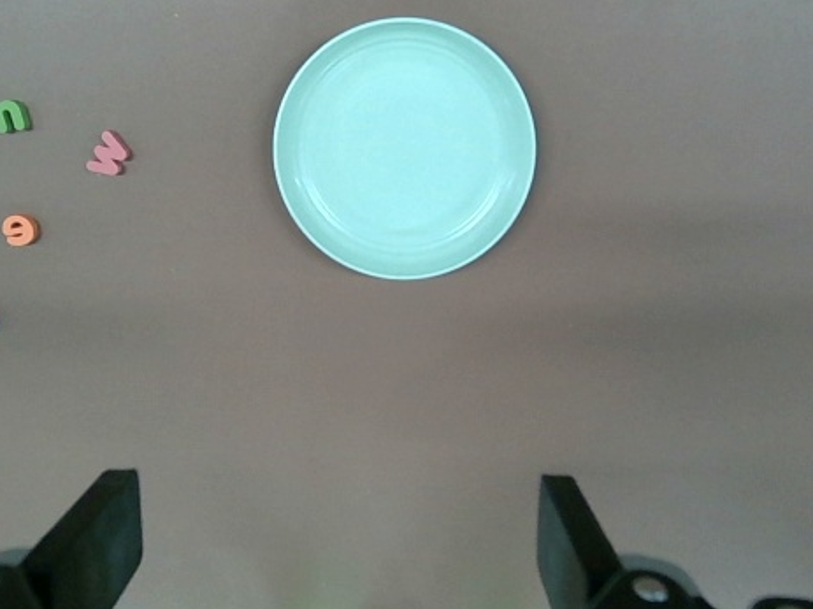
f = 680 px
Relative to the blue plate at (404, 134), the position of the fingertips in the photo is lower.
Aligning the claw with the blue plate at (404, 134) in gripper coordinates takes 2.5 cm to the right and 10.1 cm up.
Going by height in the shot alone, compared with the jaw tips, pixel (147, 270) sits higher.
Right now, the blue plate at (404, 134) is 39.6 cm from the gripper tips.
